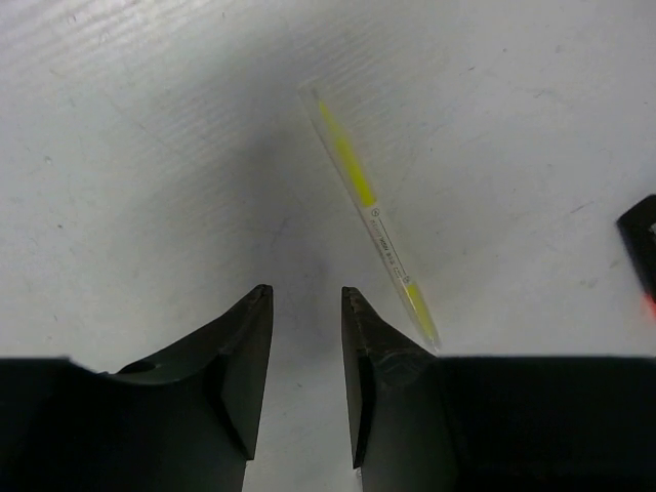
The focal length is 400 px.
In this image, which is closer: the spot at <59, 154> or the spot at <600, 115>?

The spot at <59, 154>

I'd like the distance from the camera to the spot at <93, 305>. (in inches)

~6.9 inches

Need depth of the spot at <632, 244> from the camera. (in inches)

~8.3 inches

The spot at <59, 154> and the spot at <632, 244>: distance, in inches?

~10.7 inches

